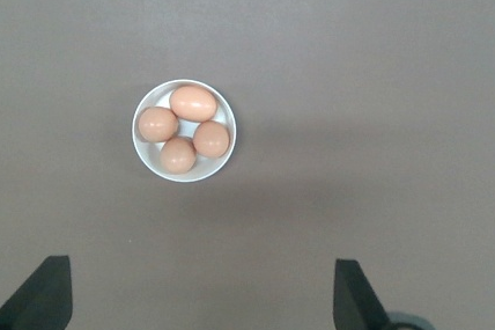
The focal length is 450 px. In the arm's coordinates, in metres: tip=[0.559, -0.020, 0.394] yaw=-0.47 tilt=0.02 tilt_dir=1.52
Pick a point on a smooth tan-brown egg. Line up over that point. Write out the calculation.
Smooth tan-brown egg: pixel (212, 139)
Going straight down, the gripper lands at: (227, 129)
Error right in the image ≈ -0.017 m
Error up in the image ≈ -0.010 m
Image right, in the arm's axes = (cos(yaw), sin(yaw)) = (cos(-0.47), sin(-0.47)) = (0.892, -0.453)
Image up, in the arm's axes = (-sin(yaw), cos(yaw)) = (0.453, 0.892)
Move = error right · image right + error up · image up = -0.017 · (0.892, -0.453) + (-0.010) · (0.453, 0.892) = (-0.020, -0.001) m
Goal = tip + move = (0.559, -0.020) + (-0.020, -0.001) = (0.539, -0.021) m
Length of the move = √((-0.020)² + (-0.001)²) = 0.02002 m
Lined up before moving (within 0.02 m)? 0.02002 ≥ 0.02, so no
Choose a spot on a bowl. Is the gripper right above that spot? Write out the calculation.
Bowl: pixel (157, 99)
Going straight down, the gripper lands at: (227, 129)
Error right in the image ≈ -0.083 m
Error up in the image ≈ 0.035 m
Image right, in the arm's axes = (cos(yaw), sin(yaw)) = (cos(-0.47), sin(-0.47)) = (0.892, -0.453)
Image up, in the arm's axes = (-sin(yaw), cos(yaw)) = (0.453, 0.892)
Move = error right · image right + error up · image up = -0.083 · (0.892, -0.453) + 0.035 · (0.453, 0.892) = (-0.058, 0.069) m
Goal = tip + move = (0.559, -0.020) + (-0.058, 0.069) = (0.501, 0.049) m
Length of the move = √((-0.058)² + 0.069²) = 0.090 m
Lined up (within 0.02 m)? 0.090 ≥ 0.02, so no
